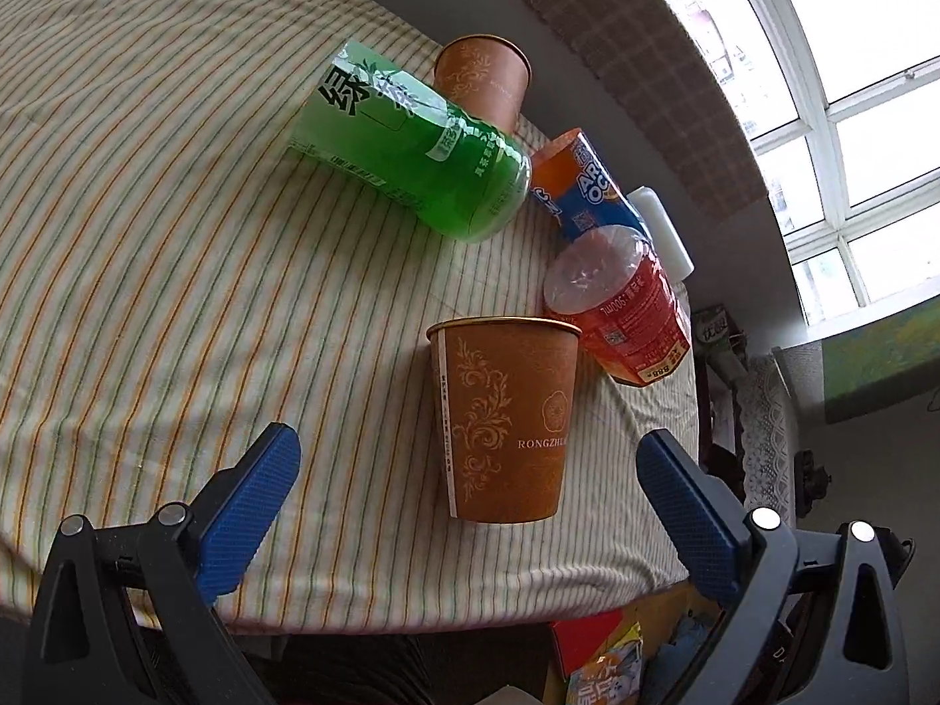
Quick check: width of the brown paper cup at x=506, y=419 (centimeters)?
5.6 cm
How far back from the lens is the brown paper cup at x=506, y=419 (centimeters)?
15.5 cm
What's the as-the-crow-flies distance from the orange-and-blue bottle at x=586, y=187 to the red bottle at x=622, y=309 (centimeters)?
10.5 cm
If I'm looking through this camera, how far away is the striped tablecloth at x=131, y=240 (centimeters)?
11.9 cm
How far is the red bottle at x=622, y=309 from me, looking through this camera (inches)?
9.1 in
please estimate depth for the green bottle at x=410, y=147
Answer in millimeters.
172 mm
